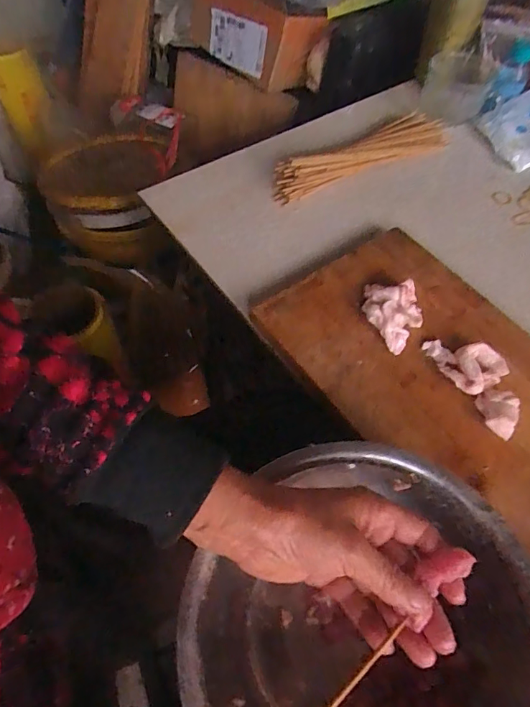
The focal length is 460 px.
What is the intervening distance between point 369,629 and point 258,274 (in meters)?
0.356

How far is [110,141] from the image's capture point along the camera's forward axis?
819 millimetres

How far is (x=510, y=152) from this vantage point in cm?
60.0

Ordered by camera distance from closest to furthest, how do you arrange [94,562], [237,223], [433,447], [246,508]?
1. [246,508]
2. [94,562]
3. [433,447]
4. [237,223]

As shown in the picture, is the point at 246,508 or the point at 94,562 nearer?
the point at 246,508

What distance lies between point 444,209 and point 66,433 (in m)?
0.508

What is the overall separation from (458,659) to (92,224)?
0.727 metres

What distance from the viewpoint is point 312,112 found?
0.675 metres

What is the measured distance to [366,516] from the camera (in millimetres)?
277

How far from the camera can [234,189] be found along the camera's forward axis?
569 millimetres

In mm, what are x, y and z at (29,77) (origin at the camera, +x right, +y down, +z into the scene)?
(-451, -527, 872)

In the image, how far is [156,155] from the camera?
2.665 ft

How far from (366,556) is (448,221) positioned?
1.454ft

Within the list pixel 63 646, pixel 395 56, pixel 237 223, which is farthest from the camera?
pixel 395 56

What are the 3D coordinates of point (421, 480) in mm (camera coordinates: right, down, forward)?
(113, 91, 327)

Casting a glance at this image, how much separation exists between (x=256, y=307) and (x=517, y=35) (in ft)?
1.718

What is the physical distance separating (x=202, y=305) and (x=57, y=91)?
0.565 m

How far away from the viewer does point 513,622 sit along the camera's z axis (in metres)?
0.315

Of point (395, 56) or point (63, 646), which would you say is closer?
point (63, 646)

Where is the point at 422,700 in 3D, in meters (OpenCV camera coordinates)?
(0.108, 0.238, 0.313)

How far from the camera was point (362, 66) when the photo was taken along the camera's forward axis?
0.669 m

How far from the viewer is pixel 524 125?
60.6 centimetres

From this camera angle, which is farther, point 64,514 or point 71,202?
point 71,202
